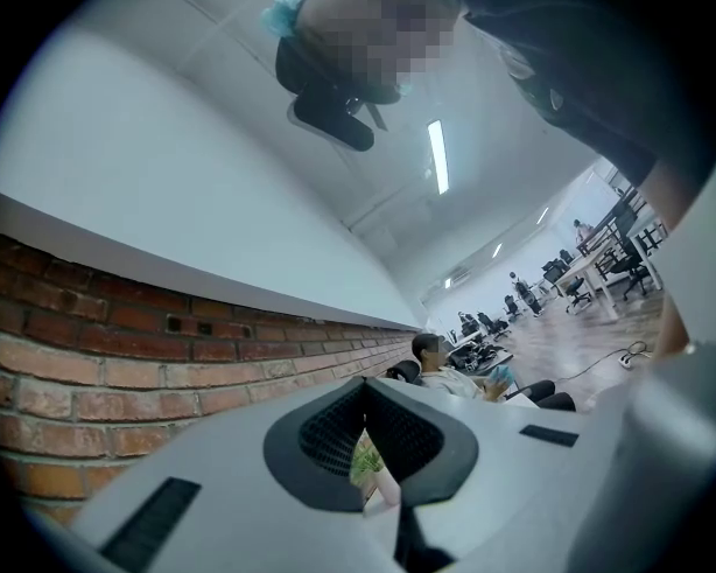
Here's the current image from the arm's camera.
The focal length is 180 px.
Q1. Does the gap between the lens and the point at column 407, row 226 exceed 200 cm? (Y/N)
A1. Y

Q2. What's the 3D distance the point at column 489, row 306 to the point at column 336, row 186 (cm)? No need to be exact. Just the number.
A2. 588

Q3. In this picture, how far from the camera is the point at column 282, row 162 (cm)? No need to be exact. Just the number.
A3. 142

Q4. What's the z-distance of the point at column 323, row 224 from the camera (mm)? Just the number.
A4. 1341

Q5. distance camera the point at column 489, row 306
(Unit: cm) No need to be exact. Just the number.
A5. 504

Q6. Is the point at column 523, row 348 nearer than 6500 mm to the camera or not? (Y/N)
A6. Y

